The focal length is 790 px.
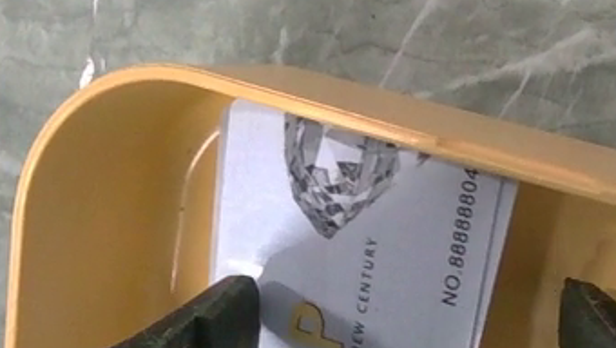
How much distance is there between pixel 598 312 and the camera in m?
0.114

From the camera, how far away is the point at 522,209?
5.98 inches

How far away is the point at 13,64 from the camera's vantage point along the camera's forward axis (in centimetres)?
21.9

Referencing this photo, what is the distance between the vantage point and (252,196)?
0.498 ft

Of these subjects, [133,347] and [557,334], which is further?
[557,334]

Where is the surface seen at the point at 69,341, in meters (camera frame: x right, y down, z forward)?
(-0.050, 0.036, 0.176)

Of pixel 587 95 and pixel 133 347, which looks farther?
pixel 587 95

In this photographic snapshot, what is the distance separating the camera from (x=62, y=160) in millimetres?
159

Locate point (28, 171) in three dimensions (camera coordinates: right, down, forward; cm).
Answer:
(-5.1, 0.0, 15.7)

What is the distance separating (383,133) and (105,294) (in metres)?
0.089

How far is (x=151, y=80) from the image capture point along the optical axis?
0.465 feet

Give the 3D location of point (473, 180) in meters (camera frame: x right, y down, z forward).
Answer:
(0.028, 0.001, 0.129)

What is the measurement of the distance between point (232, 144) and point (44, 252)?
4.6 cm

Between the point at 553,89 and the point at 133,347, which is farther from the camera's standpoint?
the point at 553,89

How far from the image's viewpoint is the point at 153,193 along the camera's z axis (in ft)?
0.604

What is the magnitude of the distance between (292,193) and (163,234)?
5.3 centimetres

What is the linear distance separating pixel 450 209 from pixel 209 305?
43 mm

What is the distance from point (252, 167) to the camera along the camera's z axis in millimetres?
151

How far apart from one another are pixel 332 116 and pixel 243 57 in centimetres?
6.4

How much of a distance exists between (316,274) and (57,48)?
103 mm

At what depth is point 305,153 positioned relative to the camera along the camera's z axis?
0.145 metres
